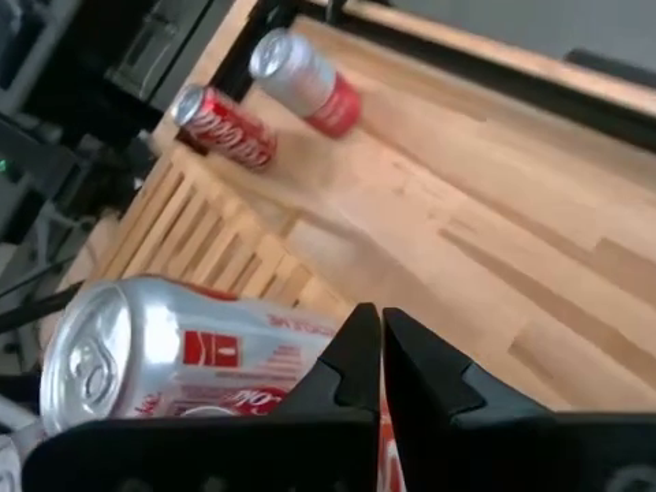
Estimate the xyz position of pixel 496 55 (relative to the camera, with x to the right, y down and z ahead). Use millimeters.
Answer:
(157, -178, 403)

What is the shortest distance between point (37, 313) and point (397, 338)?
73.7 centimetres

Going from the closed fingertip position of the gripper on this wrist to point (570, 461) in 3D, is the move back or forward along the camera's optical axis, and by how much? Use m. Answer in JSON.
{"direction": "back", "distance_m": 0.074}

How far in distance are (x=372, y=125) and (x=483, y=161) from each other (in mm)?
143

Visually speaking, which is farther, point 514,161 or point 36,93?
point 36,93

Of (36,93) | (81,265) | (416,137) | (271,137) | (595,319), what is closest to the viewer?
(595,319)

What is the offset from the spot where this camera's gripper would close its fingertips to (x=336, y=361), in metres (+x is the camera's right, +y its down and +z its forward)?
(-0.014, 0.001, -0.034)

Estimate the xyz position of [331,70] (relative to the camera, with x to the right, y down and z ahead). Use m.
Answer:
(0.004, -0.182, 0.459)

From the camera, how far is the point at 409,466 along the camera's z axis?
7.9cm

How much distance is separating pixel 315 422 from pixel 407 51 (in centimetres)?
51.4

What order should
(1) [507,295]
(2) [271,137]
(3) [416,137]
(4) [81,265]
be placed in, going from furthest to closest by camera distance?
(4) [81,265] → (2) [271,137] → (3) [416,137] → (1) [507,295]

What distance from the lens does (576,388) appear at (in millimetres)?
305

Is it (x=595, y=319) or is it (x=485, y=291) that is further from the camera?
(x=485, y=291)

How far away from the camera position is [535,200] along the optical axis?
1.174 feet

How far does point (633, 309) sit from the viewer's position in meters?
0.296

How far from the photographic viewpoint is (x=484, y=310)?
359mm

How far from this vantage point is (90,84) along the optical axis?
3.473 ft

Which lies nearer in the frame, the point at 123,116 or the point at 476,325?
the point at 476,325

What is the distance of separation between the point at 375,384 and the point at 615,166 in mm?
346

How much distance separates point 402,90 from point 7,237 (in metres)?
0.937

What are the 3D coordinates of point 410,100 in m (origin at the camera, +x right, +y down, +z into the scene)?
(0.088, -0.154, 0.465)

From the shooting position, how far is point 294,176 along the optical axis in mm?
543

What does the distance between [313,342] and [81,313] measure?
88 mm

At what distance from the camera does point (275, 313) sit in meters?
0.184

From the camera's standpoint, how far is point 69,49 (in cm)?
87.3

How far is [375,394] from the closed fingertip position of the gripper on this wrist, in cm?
4.6

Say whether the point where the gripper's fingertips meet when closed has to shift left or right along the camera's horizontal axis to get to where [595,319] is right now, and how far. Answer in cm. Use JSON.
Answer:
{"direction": "right", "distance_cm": 17.7}
